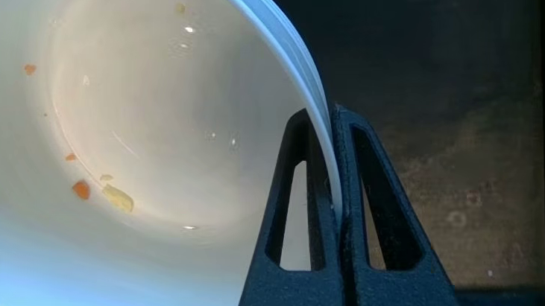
The camera sees the spot at pixel (544, 273) at a depth of 23.5 centimetres.
The z-distance from the camera to the spot at pixel (437, 10) is 21.3 centimetres.
As far as I can tell, the spot at pixel (398, 70) is 22.6 centimetres from the camera.
Relative to the camera, the spot at pixel (390, 57) sits at a depth of 22.5 centimetres.
As the crow flies, the spot at pixel (398, 70) to the spot at pixel (311, 33) is 4.5 centimetres.
